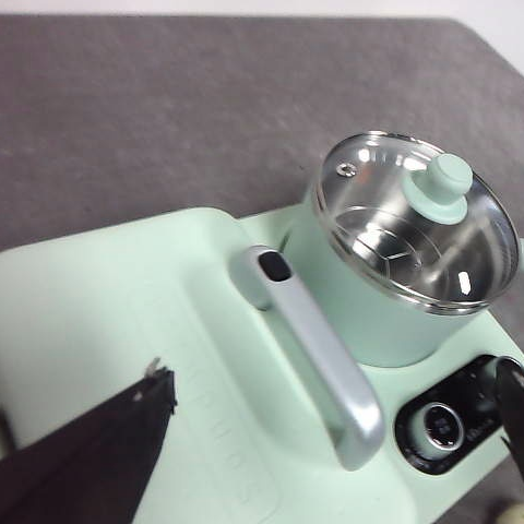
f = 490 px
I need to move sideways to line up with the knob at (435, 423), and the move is 65 mm right.
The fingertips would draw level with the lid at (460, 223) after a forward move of 236 mm.
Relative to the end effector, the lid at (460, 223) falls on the right.
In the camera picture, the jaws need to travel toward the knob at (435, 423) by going down.
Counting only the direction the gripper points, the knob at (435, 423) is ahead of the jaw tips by 166 mm.
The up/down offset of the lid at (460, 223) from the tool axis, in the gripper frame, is 26 mm down.
